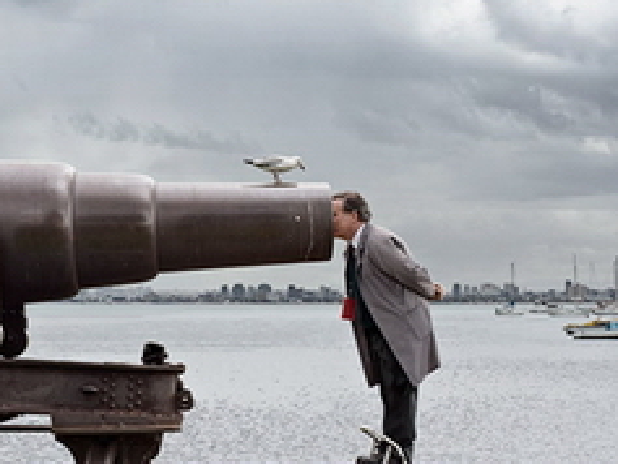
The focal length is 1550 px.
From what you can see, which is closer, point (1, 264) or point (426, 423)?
point (1, 264)

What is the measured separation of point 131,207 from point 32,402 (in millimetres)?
1520

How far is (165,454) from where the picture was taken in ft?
108

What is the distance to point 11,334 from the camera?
11725mm

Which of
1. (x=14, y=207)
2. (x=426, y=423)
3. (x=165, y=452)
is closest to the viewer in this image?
(x=14, y=207)

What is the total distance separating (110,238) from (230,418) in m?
36.8

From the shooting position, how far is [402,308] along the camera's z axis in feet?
34.6

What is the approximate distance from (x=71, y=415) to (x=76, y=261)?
112 cm

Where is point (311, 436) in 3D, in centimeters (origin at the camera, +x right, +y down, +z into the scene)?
(7, 547, 4122)

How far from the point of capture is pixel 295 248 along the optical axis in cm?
1102

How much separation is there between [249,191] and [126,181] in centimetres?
87

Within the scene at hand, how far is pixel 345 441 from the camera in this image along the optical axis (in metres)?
39.1

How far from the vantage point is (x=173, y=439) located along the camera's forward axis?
39.1 metres

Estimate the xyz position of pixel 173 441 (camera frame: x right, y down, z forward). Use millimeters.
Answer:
(-3313, 5146, 38032)

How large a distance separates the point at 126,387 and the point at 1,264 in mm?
1231

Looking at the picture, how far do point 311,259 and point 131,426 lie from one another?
1.74 meters

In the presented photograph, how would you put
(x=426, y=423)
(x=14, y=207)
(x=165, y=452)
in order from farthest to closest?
(x=426, y=423) → (x=165, y=452) → (x=14, y=207)

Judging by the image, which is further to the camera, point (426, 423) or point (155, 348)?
point (426, 423)

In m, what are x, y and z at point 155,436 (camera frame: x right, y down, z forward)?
(-1.09, 1.45, 11.02)

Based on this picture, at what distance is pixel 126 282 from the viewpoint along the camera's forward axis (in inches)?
446

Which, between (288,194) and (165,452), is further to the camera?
(165,452)

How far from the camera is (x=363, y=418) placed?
50587 millimetres

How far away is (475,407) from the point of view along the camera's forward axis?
54.5 meters
